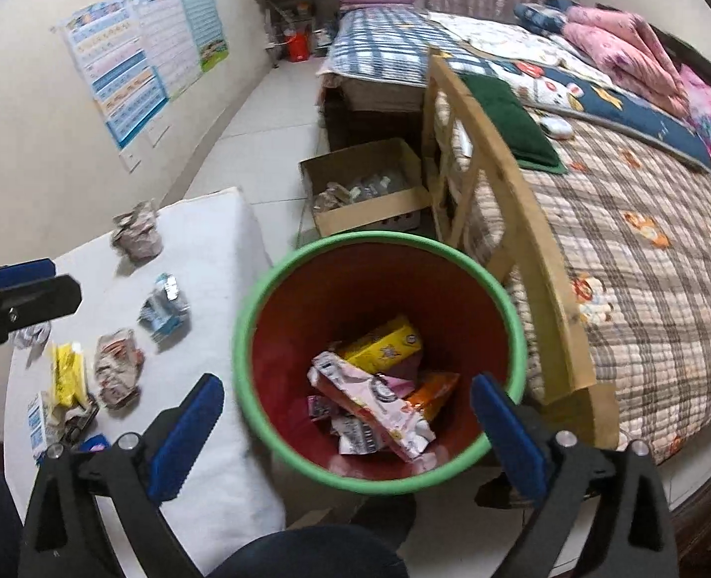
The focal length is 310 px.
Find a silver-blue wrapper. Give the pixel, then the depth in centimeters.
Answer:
(164,311), 27.5 centimeters

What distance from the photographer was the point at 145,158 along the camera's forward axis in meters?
0.879

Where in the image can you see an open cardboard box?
[365,192]

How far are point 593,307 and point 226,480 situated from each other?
444 millimetres

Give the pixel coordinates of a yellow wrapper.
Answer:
(67, 375)

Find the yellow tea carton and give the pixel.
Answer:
(382,346)

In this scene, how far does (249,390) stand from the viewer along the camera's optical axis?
0.223 m

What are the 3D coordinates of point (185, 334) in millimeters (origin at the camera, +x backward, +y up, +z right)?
(-290, -49, -182)

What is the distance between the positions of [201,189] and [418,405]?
1234 mm

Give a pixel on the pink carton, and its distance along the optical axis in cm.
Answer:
(365, 400), 32.7 cm

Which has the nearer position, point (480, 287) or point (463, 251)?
point (480, 287)

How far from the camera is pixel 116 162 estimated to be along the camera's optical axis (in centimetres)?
73.7

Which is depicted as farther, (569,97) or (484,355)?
(569,97)

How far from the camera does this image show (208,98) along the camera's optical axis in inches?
49.12

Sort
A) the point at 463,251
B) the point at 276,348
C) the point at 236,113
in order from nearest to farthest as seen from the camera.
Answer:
the point at 276,348
the point at 463,251
the point at 236,113

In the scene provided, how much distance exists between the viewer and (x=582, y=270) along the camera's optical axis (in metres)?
0.331

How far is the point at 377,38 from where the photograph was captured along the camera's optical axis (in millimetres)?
726

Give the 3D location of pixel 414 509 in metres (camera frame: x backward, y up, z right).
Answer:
(-0.499, -0.450, 0.123)

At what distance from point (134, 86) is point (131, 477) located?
1295 mm

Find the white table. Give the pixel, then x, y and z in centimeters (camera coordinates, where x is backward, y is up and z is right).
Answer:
(221, 256), at (-34.2, 3.9, -16.1)

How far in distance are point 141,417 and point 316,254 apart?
0.257m

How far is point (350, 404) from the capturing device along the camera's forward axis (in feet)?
1.104

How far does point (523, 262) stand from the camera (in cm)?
24.6
